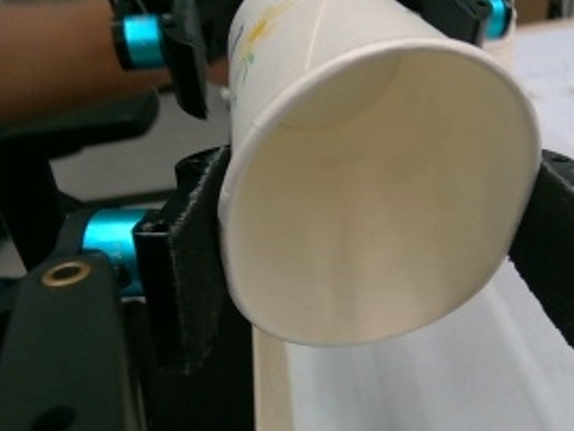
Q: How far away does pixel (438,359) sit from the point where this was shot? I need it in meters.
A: 0.204 meters
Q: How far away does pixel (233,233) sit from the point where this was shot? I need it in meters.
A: 0.086 meters
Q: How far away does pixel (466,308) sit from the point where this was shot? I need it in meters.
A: 0.223 meters
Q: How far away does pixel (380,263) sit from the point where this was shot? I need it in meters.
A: 0.116 meters
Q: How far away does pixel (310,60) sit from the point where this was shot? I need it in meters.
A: 0.071 meters
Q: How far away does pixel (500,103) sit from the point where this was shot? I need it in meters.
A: 0.083 meters
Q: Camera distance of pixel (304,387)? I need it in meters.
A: 0.207 meters
